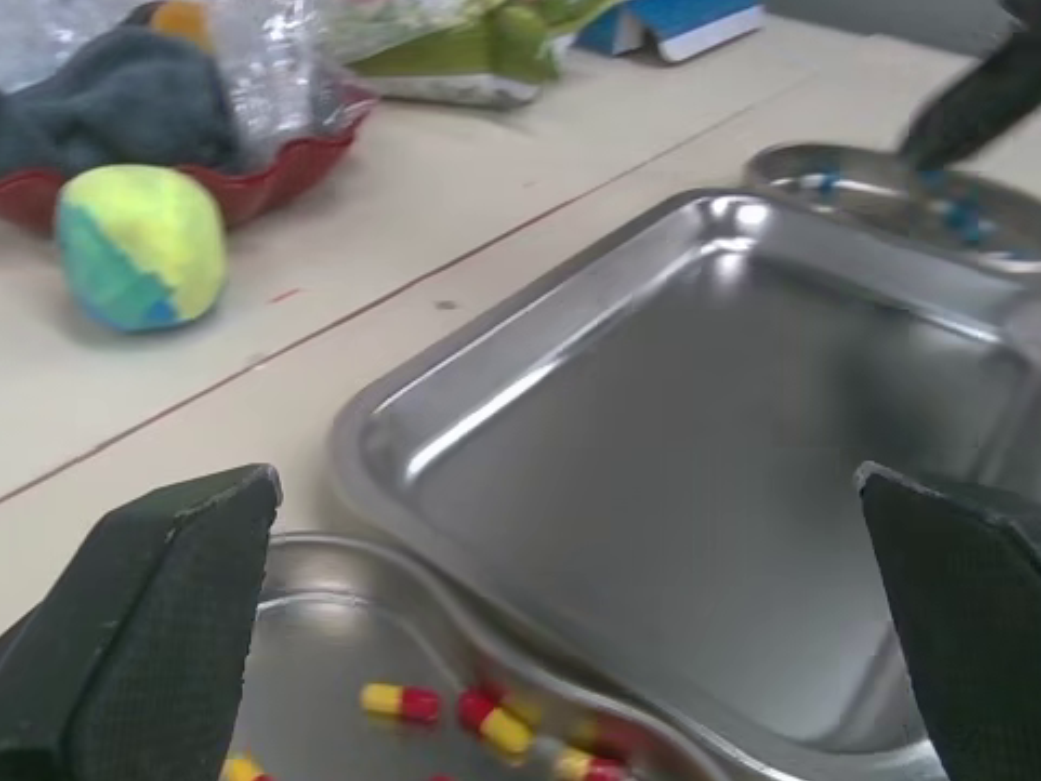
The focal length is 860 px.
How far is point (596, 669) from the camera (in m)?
0.217
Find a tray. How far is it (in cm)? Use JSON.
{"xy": [626, 455], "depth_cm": 31.7}
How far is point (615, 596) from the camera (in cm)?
26.4
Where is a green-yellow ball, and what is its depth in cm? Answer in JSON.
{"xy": [139, 230], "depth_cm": 32.4}
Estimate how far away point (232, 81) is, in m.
0.414
